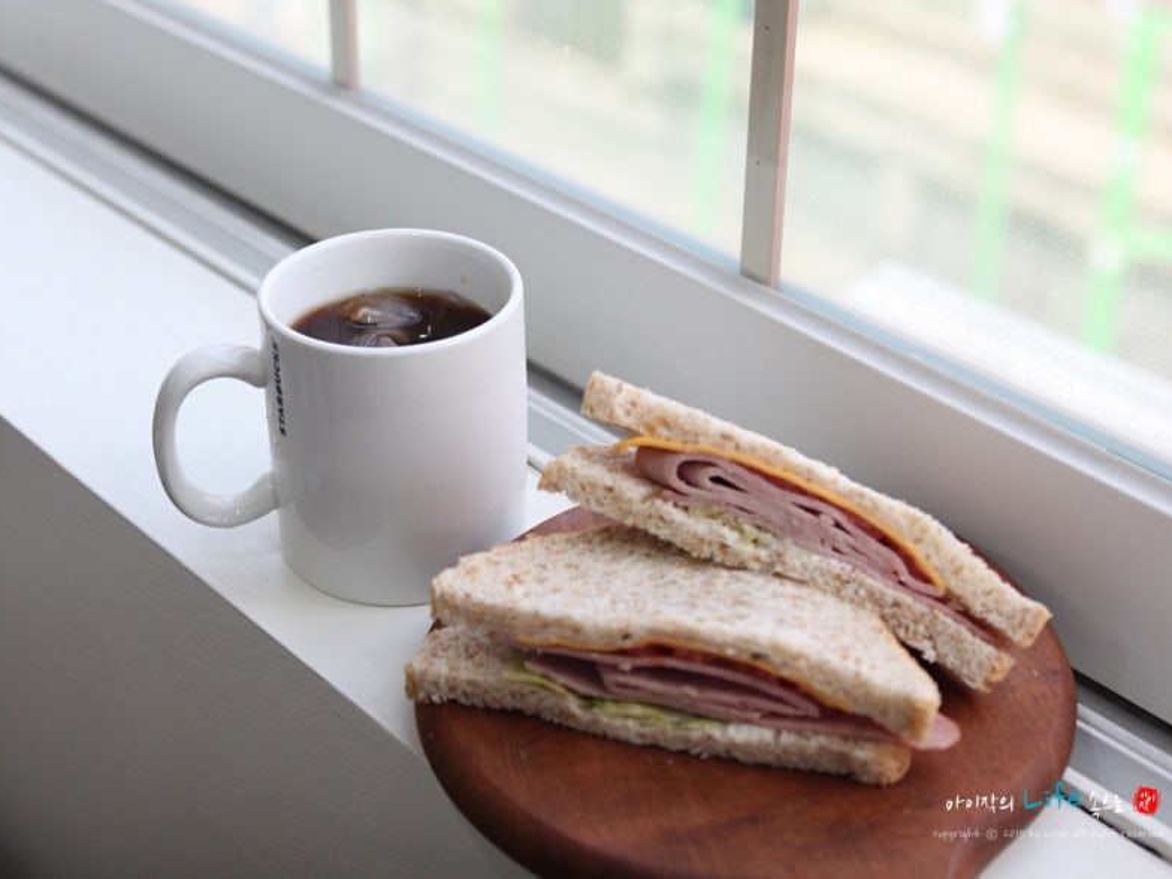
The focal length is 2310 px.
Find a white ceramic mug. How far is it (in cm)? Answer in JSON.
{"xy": [375, 420], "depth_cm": 67.6}
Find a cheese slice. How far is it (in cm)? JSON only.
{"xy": [800, 486], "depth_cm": 65.3}
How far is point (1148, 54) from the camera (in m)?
0.646
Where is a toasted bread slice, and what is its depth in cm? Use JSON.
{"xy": [686, 615], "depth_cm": 63.0}
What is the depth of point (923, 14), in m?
0.697
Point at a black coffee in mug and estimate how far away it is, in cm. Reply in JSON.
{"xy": [392, 317], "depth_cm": 71.6}
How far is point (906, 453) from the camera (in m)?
0.731
